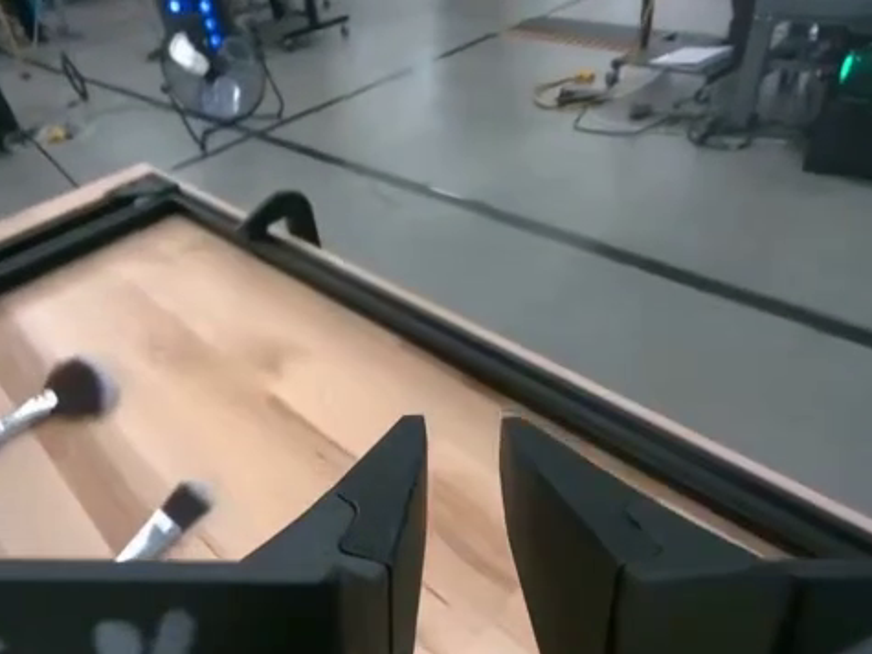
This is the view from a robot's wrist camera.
[request] How far laterally do the gripper fingers have to travel to be aligned with the makeup brush located at (79, 394)?
[reply] 24.5 cm to the left, approximately.
[request] Would the gripper still be short of the makeup brush located at (79, 394) after advancing 50 cm in the direction it points? Reply YES or NO.
[reply] NO
